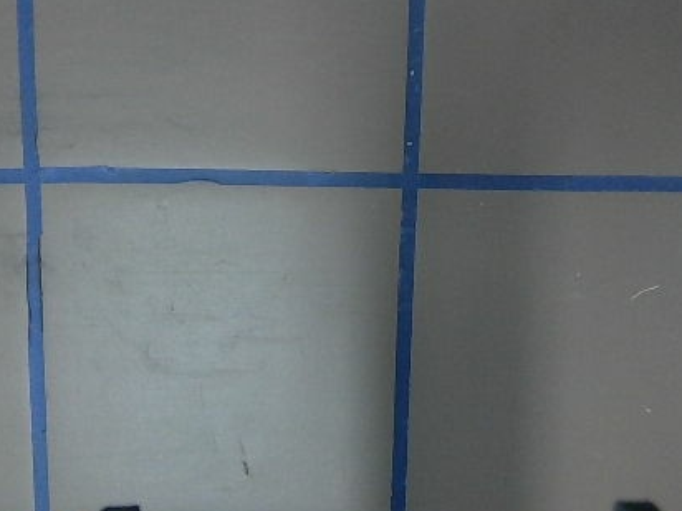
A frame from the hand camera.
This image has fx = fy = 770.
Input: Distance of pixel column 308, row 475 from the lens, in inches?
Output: Somewhere near 20.3 inches.
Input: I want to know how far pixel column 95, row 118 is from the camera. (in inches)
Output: Its depth is about 18.7 inches.
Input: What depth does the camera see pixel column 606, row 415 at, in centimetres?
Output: About 51.3 centimetres.
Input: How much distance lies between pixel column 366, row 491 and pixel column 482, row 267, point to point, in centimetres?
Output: Around 17.0 centimetres.
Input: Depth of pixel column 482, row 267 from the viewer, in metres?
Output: Depth: 0.496 metres.
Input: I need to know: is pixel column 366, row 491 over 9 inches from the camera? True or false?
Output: True.
